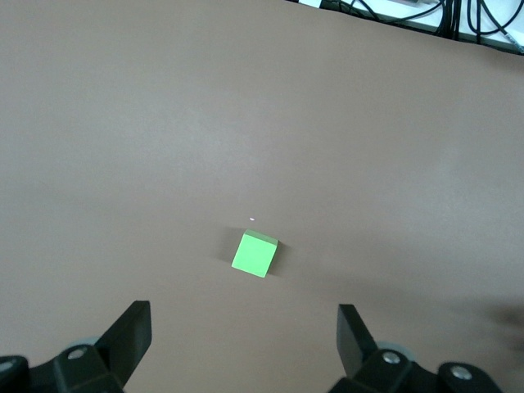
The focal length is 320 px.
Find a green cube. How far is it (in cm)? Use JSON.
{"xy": [257, 247], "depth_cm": 53.3}
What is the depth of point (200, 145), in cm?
59.1
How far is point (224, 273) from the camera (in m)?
0.597
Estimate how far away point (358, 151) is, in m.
0.573
